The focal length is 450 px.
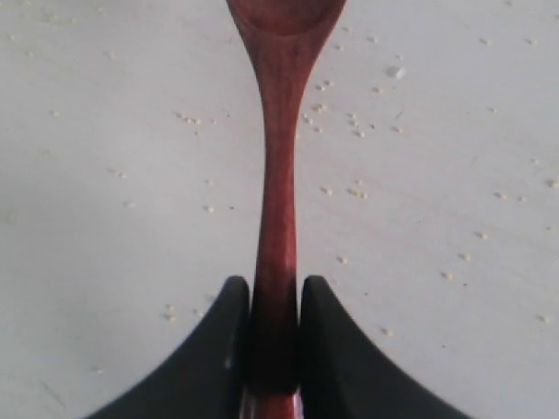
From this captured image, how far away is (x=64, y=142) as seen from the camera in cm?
17.1

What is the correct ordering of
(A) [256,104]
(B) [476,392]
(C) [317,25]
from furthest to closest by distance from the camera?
1. (A) [256,104]
2. (B) [476,392]
3. (C) [317,25]

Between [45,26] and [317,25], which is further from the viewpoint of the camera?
[45,26]

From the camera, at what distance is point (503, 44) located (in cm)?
18.1

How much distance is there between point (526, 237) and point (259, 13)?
0.398 ft

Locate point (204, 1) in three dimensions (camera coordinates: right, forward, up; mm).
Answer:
(-31, 184, 86)

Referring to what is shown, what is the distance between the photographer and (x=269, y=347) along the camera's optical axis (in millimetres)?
98

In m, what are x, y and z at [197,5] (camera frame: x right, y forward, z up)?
(-0.034, 0.184, 0.084)

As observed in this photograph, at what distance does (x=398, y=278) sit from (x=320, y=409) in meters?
0.09

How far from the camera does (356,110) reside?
175mm

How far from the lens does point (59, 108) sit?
0.17 metres

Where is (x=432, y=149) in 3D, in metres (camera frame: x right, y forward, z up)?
(0.058, 0.172, 0.023)

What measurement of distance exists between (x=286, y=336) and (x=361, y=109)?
10.5 cm

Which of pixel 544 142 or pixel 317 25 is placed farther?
pixel 544 142

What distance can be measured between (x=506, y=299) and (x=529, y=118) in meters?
0.07

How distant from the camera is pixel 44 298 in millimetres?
159

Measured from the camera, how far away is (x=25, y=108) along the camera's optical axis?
174mm

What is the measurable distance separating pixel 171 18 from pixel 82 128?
0.188 feet

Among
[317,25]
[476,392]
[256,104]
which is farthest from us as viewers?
[256,104]

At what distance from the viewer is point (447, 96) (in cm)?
17.6

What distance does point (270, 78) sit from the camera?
0.12m

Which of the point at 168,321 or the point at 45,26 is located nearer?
the point at 168,321

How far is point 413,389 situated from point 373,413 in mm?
10
